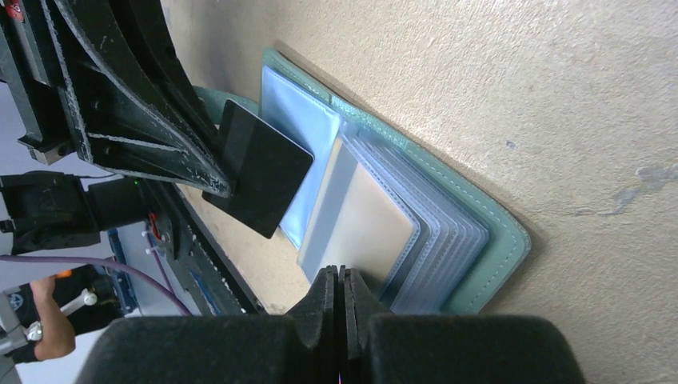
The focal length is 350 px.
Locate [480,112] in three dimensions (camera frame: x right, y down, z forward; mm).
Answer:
(45, -28, 114)

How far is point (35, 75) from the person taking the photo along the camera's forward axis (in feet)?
0.532

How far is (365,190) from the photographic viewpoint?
0.133m

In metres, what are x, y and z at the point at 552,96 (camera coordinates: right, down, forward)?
(0.059, -0.028, 0.098)

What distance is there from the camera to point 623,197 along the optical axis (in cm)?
9.1

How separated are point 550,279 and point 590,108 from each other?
0.177 ft

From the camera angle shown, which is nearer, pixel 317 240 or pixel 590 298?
pixel 590 298

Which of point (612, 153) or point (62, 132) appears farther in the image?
point (62, 132)

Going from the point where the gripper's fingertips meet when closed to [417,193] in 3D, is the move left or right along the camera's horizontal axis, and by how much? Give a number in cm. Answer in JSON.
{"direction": "right", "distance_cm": 2.8}

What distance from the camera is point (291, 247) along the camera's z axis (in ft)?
0.762

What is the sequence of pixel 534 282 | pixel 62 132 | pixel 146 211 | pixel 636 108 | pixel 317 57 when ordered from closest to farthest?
pixel 636 108, pixel 534 282, pixel 317 57, pixel 62 132, pixel 146 211

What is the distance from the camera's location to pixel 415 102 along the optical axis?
0.132 m

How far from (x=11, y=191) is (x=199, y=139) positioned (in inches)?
12.72

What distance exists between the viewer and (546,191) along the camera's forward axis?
10.5 cm

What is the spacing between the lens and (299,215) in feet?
0.648

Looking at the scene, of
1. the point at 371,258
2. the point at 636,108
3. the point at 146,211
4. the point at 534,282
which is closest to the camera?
the point at 636,108

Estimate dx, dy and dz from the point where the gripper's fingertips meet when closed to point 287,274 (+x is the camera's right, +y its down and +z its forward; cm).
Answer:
(-3.9, 2.0, 10.3)

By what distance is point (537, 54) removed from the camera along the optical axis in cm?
9.7

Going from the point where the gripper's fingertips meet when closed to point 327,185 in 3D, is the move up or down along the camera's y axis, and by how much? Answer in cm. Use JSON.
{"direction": "up", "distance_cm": 4.1}

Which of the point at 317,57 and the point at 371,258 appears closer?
the point at 371,258

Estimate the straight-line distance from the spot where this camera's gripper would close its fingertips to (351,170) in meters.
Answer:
0.047

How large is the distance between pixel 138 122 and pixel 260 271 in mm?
145

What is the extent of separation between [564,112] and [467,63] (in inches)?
1.33

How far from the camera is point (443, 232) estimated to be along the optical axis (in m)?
0.111

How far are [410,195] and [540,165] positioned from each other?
0.042 m

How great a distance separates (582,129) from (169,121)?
0.181 m

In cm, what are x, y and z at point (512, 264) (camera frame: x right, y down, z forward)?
(5.4, 2.2, 11.1)
